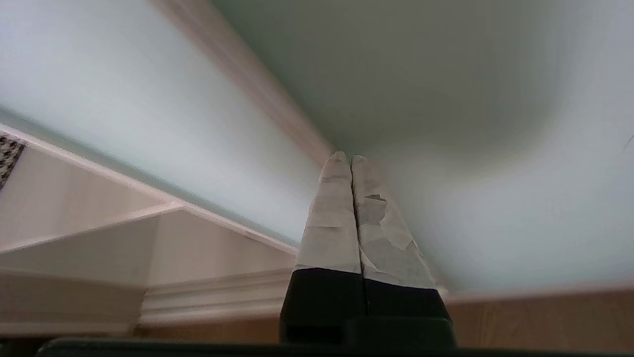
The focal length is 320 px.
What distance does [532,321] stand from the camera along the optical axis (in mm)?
658

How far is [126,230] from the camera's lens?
3.188 ft

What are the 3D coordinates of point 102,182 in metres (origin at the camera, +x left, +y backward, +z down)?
(0.346, -0.506, 0.006)

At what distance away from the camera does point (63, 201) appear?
21.12 inches

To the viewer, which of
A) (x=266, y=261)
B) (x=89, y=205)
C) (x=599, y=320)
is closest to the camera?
(x=89, y=205)

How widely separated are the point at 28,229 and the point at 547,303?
1.008 meters

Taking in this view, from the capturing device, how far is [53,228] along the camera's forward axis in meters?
0.520

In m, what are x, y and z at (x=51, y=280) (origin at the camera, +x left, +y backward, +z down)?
(0.666, -0.786, 0.254)

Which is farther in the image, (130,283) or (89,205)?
(130,283)

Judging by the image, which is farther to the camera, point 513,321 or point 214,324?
point 214,324

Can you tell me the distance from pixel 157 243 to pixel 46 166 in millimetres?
513

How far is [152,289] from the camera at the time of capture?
3.321 feet

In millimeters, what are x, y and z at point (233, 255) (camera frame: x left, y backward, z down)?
(250, -943, 225)

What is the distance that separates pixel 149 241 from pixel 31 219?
500mm

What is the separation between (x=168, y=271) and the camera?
3.341ft

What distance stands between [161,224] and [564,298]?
3.757 ft

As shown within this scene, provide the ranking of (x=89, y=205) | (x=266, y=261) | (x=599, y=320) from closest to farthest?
(x=89, y=205) → (x=599, y=320) → (x=266, y=261)

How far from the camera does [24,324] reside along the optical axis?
730 millimetres

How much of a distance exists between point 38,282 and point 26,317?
3.01 inches

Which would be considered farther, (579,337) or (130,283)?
(130,283)

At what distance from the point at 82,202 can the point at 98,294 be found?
523 millimetres

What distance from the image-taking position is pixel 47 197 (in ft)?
1.853

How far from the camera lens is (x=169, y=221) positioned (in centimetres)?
110.3
